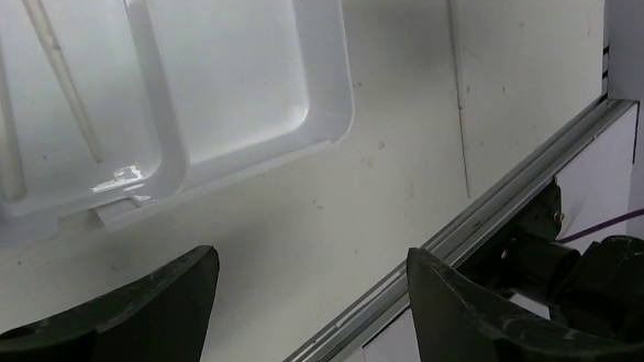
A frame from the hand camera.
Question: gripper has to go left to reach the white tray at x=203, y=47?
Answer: Yes

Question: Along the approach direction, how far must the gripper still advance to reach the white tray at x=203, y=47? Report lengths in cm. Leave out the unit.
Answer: 11.8

